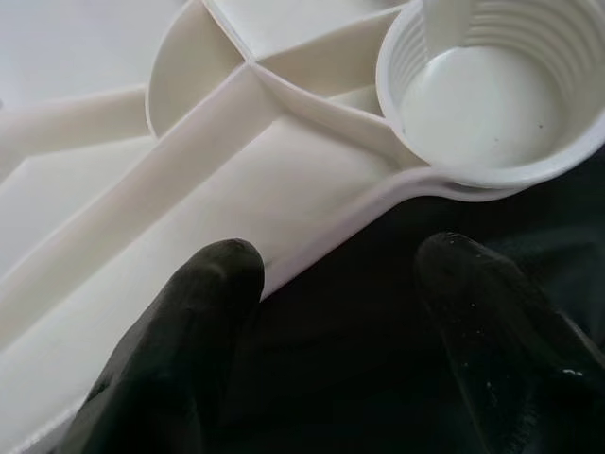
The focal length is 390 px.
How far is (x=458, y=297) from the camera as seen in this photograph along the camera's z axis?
0.243 ft

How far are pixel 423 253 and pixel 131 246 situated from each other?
4.34 inches

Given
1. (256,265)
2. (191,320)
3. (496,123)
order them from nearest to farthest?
(191,320)
(256,265)
(496,123)

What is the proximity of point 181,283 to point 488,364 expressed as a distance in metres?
0.055

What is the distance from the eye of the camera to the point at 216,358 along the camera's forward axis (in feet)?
0.223

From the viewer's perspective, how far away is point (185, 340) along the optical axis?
0.202ft

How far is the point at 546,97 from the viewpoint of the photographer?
4.50 inches

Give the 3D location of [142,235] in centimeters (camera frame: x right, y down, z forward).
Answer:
(-6.3, 0.4, 15.0)

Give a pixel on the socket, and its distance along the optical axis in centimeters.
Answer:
(491, 94), 12.1 centimeters

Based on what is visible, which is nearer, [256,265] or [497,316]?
[497,316]

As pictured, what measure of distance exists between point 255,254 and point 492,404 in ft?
0.200

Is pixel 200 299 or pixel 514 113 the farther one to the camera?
pixel 514 113

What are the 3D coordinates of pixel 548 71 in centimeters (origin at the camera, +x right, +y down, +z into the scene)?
(7.3, -4.6, 11.4)

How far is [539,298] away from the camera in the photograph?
66mm

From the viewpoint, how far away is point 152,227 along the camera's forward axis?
15.1 cm

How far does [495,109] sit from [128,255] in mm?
139

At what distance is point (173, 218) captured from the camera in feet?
0.493

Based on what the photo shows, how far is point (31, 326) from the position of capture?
15.5 centimetres
